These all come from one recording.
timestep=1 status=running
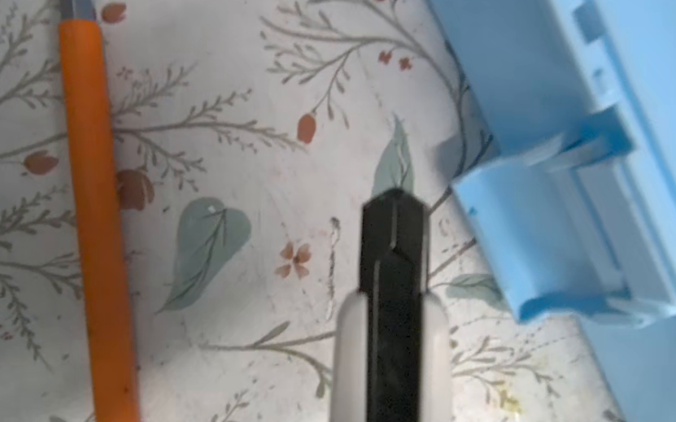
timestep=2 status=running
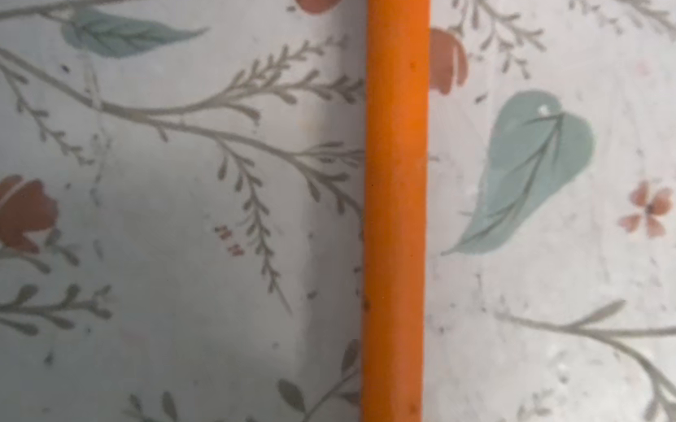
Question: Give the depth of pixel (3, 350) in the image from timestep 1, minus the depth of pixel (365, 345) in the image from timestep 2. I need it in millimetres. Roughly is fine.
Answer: 64

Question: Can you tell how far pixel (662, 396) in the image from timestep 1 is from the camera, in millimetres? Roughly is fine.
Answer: 140

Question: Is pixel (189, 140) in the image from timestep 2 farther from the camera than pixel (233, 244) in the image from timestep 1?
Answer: nope

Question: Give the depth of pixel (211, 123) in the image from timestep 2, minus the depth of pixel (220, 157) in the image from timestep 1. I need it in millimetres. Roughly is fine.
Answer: -66

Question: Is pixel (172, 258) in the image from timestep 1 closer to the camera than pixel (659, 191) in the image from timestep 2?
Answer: nope

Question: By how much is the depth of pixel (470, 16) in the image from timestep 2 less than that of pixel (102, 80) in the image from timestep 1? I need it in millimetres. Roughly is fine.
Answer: 54

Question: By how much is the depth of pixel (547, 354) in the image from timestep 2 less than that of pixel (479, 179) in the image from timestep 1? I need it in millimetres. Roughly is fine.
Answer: 58

